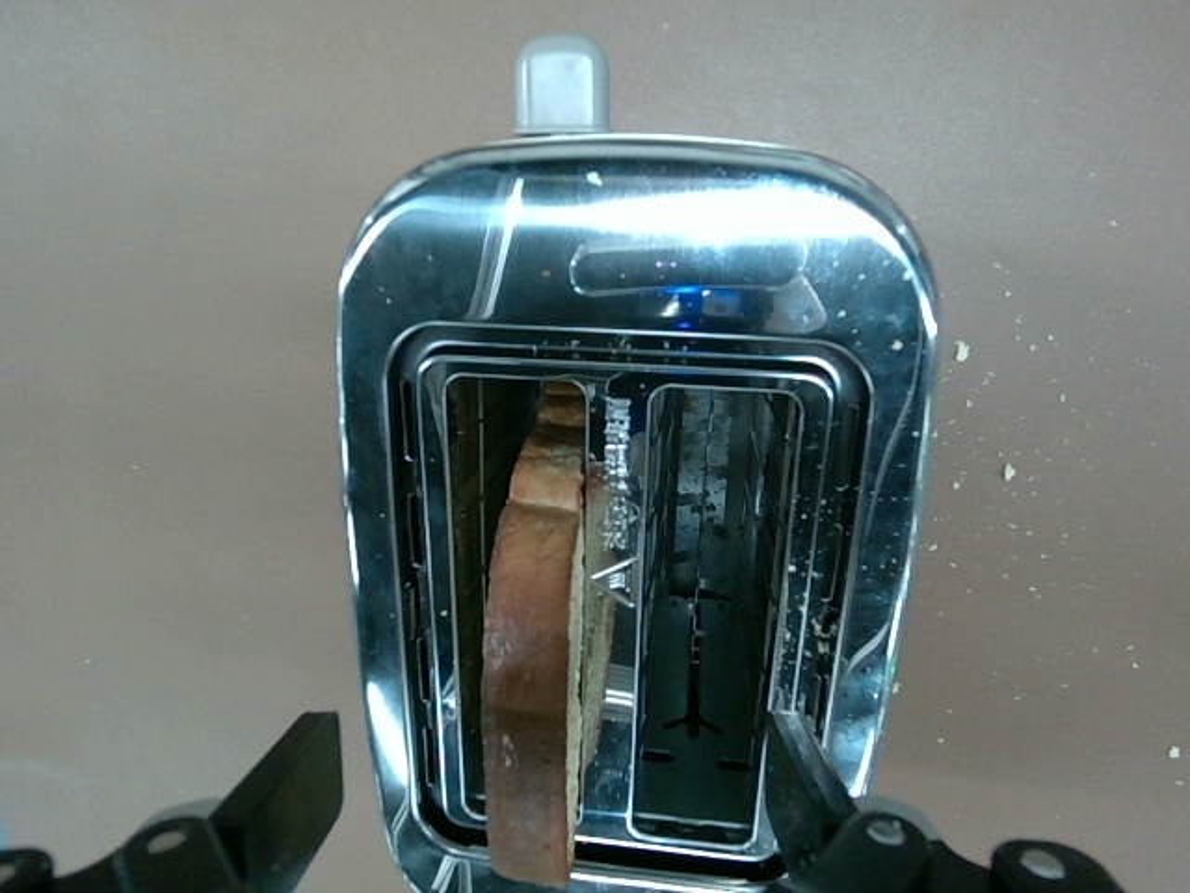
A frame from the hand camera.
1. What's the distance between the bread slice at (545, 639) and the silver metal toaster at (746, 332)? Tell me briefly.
It comes to 8.2 cm.
